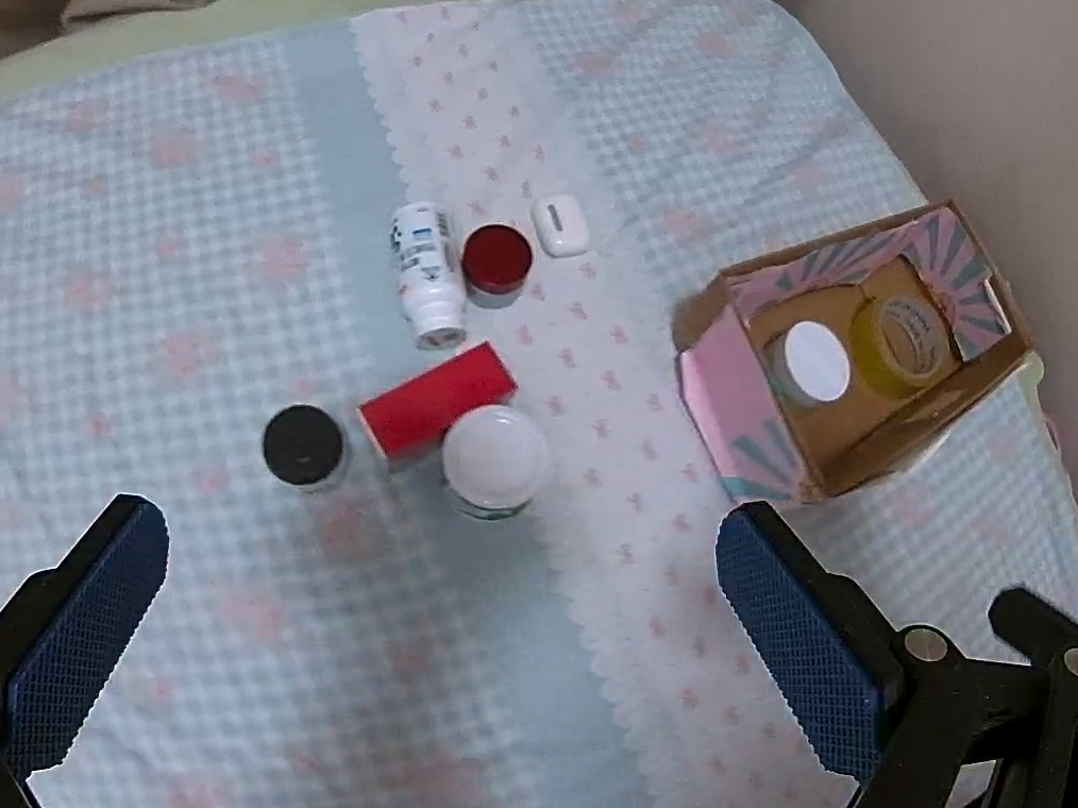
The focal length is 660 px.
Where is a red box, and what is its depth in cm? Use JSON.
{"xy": [435, 402], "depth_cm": 44.7}
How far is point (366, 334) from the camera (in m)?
0.483
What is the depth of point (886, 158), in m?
0.622
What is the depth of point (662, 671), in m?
0.385
